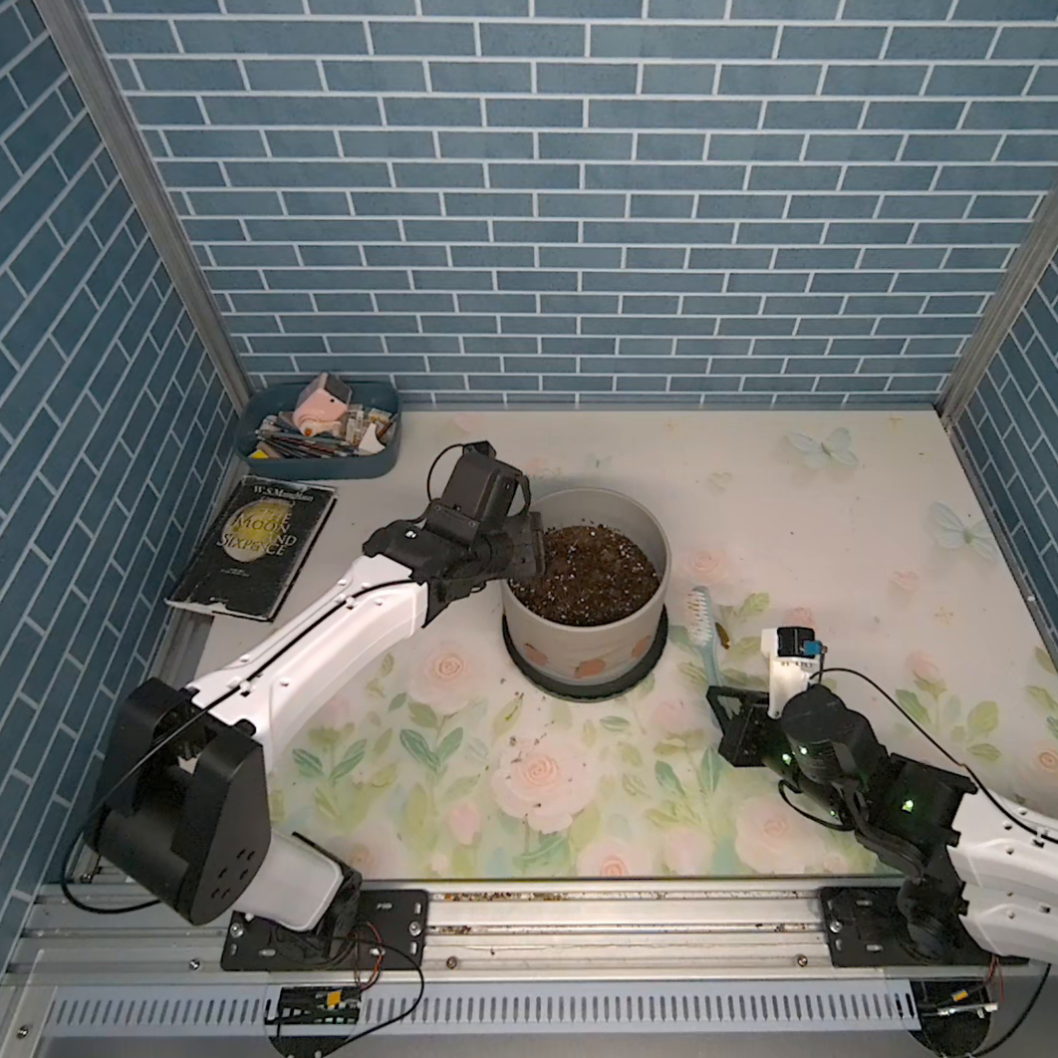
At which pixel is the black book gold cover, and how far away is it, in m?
(250, 559), 1.019 m
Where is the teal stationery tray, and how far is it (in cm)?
(292, 432), 115.0 cm
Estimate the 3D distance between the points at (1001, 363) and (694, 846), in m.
0.854
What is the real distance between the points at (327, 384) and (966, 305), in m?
0.986
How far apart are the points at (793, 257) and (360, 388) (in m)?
0.697
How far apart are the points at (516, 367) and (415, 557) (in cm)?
66.0
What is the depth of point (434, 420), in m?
1.221
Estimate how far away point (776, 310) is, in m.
1.120
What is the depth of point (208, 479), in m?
1.142
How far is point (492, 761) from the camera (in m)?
0.865
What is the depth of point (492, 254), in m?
1.048
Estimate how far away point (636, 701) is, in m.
0.914
